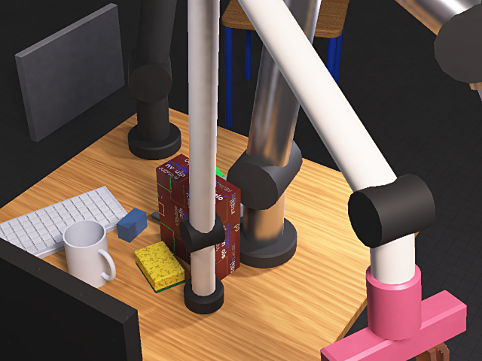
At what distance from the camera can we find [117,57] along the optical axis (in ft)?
10.526

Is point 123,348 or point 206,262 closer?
point 123,348

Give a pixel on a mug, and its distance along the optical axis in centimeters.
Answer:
(91, 257), 138.7 centimeters

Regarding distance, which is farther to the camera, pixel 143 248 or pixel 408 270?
pixel 143 248

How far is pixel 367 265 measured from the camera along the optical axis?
148.8cm

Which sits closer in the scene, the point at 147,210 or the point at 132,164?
the point at 147,210

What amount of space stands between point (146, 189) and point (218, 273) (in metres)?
0.322

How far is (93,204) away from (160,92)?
27.9 centimetres

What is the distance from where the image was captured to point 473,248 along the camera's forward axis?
252.1cm

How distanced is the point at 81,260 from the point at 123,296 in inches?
4.09

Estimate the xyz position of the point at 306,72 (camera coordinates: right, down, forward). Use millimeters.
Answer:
(66, -110, 789)

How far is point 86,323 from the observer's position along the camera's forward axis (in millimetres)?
715

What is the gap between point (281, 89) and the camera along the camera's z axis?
4.115 ft

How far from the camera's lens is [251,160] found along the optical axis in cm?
135.4

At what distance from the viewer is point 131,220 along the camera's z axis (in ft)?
5.015

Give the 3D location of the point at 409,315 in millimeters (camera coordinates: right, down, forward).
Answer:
(164, 132, 756)

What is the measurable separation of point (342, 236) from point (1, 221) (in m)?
0.692

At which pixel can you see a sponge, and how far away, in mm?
(160, 267), 1434 mm

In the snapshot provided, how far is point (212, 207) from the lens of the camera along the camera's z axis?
1.255 meters
